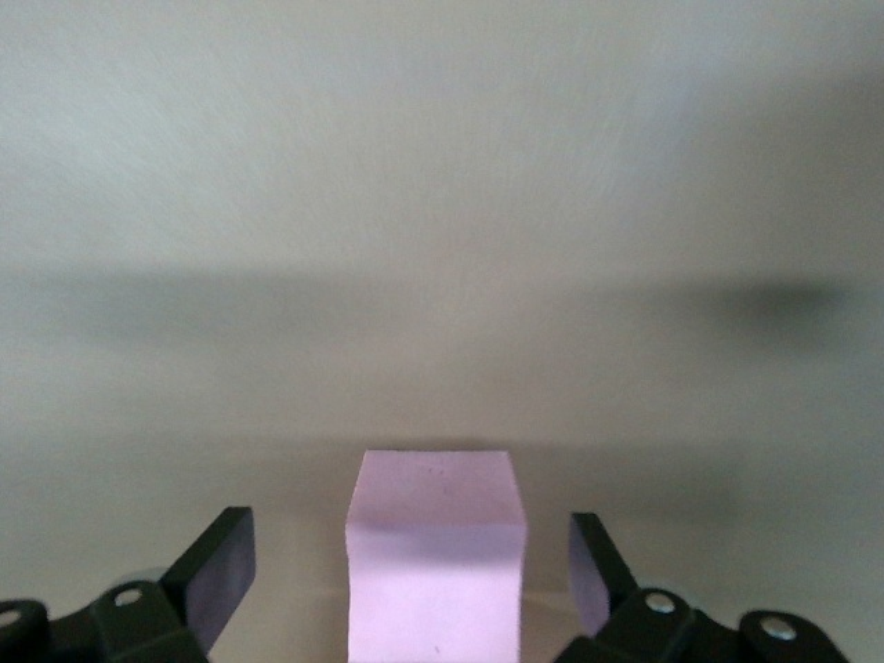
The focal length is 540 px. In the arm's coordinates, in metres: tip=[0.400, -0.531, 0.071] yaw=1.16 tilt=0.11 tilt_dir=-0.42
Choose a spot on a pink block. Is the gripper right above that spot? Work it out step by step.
Pink block: pixel (437, 531)
Where the gripper would land: (419, 477)
Gap right in the picture ~ 0.007 m
Gap up in the picture ~ -0.008 m
Picture right, in the arm's axes = (cos(yaw), sin(yaw)) = (cos(1.16), sin(1.16)) = (0.399, 0.917)
Picture up, in the arm's axes = (-sin(yaw), cos(yaw)) = (-0.917, 0.399)
Move = gap right * picture right + gap up * picture up = 0.007 * (0.399, 0.917) + (-0.008) * (-0.917, 0.399) = (0.010, 0.003) m
New position = tip + move = (0.400, -0.531) + (0.010, 0.003) = (0.410, -0.528) m
Length of the move = sqrt(0.010**2 + 0.003**2) = 0.010 m
Lined up (within 0.02 m)? 0.010 < 0.02, so yes
